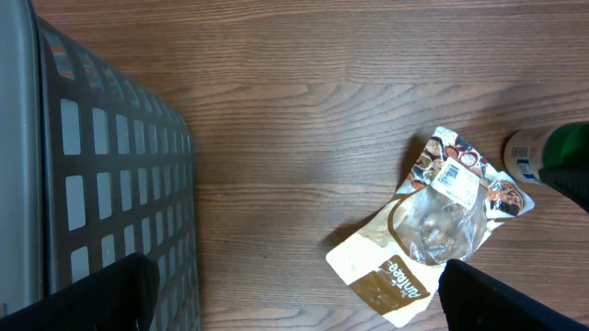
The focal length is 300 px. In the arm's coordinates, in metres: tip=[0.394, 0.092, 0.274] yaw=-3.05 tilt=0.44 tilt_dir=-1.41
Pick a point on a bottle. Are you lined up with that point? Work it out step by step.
Bottle: pixel (538, 155)
Going straight down, the gripper lands at: (302, 189)
Gap right in the image ≈ 0.242 m
Gap up in the image ≈ 0.043 m
Image right, in the arm's axes = (cos(yaw), sin(yaw)) = (cos(-3.05), sin(-3.05)) = (-0.996, -0.091)
Image up, in the arm's axes = (-sin(yaw), cos(yaw)) = (0.091, -0.996)
Move = gap right × image right + gap up × image up = 0.242 × (-0.996, -0.091) + 0.043 × (0.091, -0.996) = (-0.237, -0.065) m
Target = tip + move = (0.394, 0.092) + (-0.237, -0.065) = (0.157, 0.027) m
Length of the move = √((-0.237)² + (-0.065)²) = 0.246 m
Lined up (within 0.02 m)? 0.246 ≥ 0.02, so no
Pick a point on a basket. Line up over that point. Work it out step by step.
Basket: pixel (111, 165)
Going straight down, the gripper lands at: (302, 189)
Gap right in the image ≈ -0.107 m
Gap up in the image ≈ 0.032 m
Image right, in the arm's axes = (cos(yaw), sin(yaw)) = (cos(-3.05), sin(-3.05)) = (-0.996, -0.091)
Image up, in the arm's axes = (-sin(yaw), cos(yaw)) = (0.091, -0.996)
Move = gap right × image right + gap up × image up = -0.107 × (-0.996, -0.091) + 0.032 × (0.091, -0.996) = (0.109, -0.022) m
Target = tip + move = (0.394, 0.092) + (0.109, -0.022) = (0.503, 0.070) m
Length of the move = √(0.109² + (-0.022)²) = 0.111 m
Lined up before the move (within 0.02 m)? 0.111 ≥ 0.02, so no
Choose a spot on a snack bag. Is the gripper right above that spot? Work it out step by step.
Snack bag: pixel (433, 231)
Going straight down, the gripper lands at: (302, 189)
Gap right in the image ≈ 0.148 m
Gap up in the image ≈ -0.042 m
Image right, in the arm's axes = (cos(yaw), sin(yaw)) = (cos(-3.05), sin(-3.05)) = (-0.996, -0.091)
Image up, in the arm's axes = (-sin(yaw), cos(yaw)) = (0.091, -0.996)
Move = gap right × image right + gap up × image up = 0.148 × (-0.996, -0.091) + (-0.042) × (0.091, -0.996) = (-0.151, 0.028) m
Target = tip + move = (0.394, 0.092) + (-0.151, 0.028) = (0.243, 0.120) m
Length of the move = √((-0.151)² + 0.028²) = 0.154 m
Lined up (within 0.02 m)? 0.154 ≥ 0.02, so no
